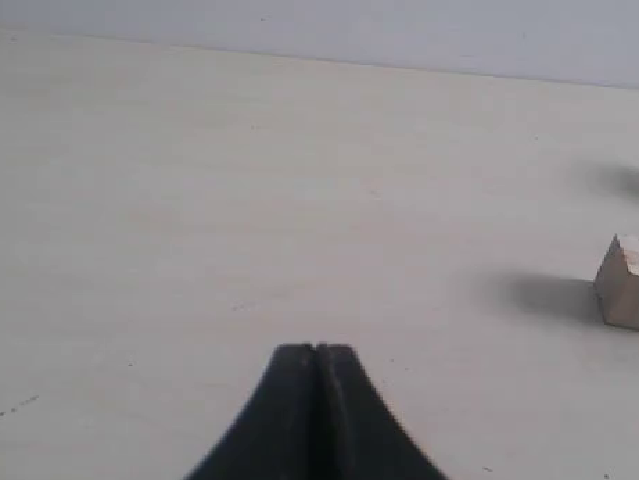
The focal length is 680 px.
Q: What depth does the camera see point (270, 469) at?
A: The camera is 79 millimetres from point (270, 469).
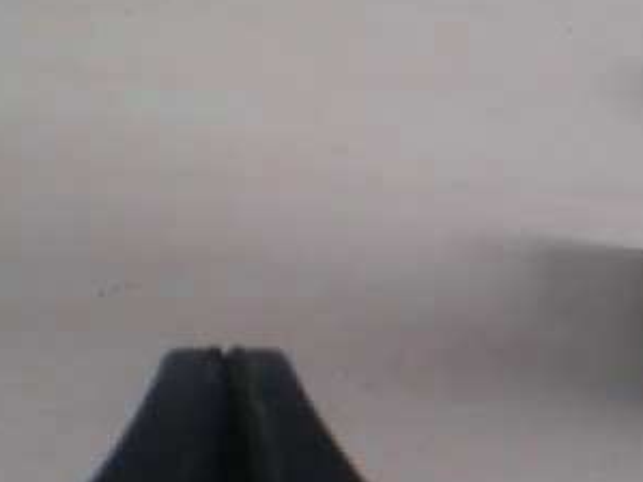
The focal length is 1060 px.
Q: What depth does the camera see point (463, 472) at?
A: The camera is 345 millimetres from point (463, 472).
